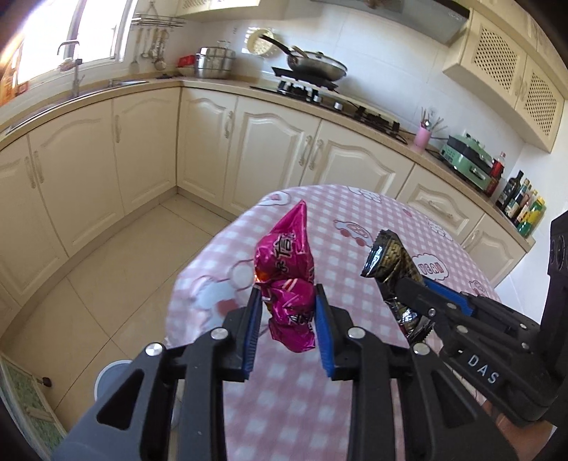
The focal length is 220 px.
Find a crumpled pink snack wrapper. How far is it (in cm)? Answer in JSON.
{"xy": [287, 269], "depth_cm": 11.3}
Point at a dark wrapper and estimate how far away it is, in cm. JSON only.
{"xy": [388, 256], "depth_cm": 15.1}
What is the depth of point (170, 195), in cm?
131.5
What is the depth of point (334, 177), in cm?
89.0
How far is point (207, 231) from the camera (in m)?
1.216
